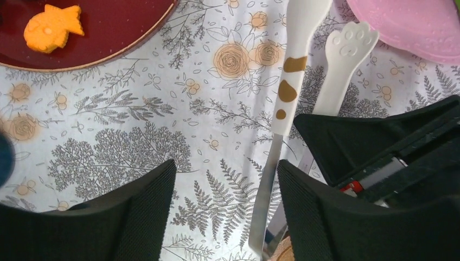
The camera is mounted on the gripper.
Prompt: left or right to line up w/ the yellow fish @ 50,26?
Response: Left

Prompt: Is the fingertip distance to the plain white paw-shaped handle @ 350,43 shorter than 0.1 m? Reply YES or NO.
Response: NO

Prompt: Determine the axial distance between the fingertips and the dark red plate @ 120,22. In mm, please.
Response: 174 mm

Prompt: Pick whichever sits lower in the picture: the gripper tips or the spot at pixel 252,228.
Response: The spot at pixel 252,228

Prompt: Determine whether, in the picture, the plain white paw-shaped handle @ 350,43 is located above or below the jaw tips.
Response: Above

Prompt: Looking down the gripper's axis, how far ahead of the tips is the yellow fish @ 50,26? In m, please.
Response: 0.152 m

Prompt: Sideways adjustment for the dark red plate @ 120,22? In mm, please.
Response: 119 mm to the left

